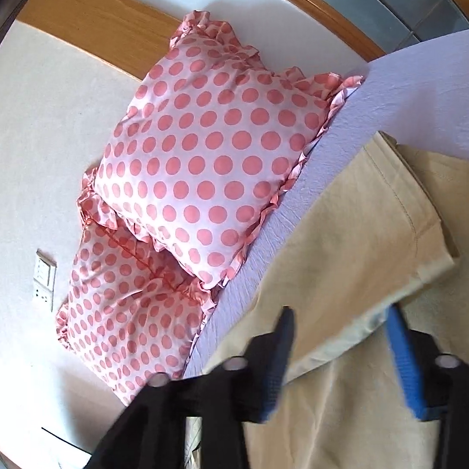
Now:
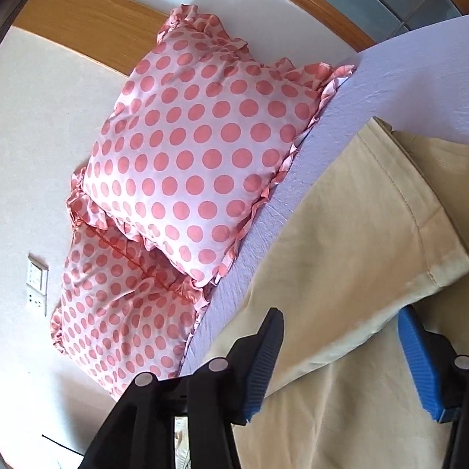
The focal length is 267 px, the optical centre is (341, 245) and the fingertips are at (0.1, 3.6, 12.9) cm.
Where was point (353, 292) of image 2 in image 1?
[357, 296]
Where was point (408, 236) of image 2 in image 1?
[407, 245]
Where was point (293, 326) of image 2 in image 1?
[299, 327]
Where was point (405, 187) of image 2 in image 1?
[407, 199]
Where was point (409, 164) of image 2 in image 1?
[411, 178]
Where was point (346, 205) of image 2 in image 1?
[351, 215]
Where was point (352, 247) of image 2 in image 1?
[355, 254]
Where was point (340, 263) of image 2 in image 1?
[343, 268]
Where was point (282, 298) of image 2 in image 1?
[290, 301]
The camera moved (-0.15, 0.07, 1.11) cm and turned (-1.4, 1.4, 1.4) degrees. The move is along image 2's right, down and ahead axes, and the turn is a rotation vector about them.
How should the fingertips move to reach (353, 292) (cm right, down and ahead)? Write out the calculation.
In image 1: (357, 296)
Lens distortion: small
With the camera's turn undone = (357, 296) rotated by (1.4, -1.4, -1.4) degrees = (352, 289)
Disparity in y = 289 − 292 = -3 px, too small to triangulate
Depth by eye ≈ 15.2 cm
Right of the camera = (x − centre x) × depth / focal length = (353 − 341) × 15.2 / 267 = 0.7 cm
Down from the camera = (y − centre y) × depth / focal length = (292 − 245) × 15.2 / 267 = 2.7 cm
Offset = (right, down, depth) − fingertips = (0.7, 2.7, 15.2) − (0.1, 3.6, 12.9) = (0.6, -0.9, 2.3) cm
Between the fingers? no
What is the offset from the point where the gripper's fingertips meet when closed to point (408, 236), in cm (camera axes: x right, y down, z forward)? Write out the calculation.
In image 1: (407, 245)
Lens distortion: small
With the camera's turn undone = (407, 245) rotated by (1.4, -1.4, -1.4) degrees = (400, 237)
Disparity in x = 400 − 408 = -8 px, too small to triangulate
Depth by eye ≈ 13.5 cm
Right of the camera = (x − centre x) × depth / focal length = (408 − 341) × 13.5 / 267 = 3.4 cm
Down from the camera = (y − centre y) × depth / focal length = (236 − 245) × 13.5 / 267 = -0.5 cm
Offset = (right, down, depth) − fingertips = (3.4, -0.5, 13.5) − (0.1, 3.6, 12.9) = (3.3, -4.1, 0.6) cm
Between the fingers? no
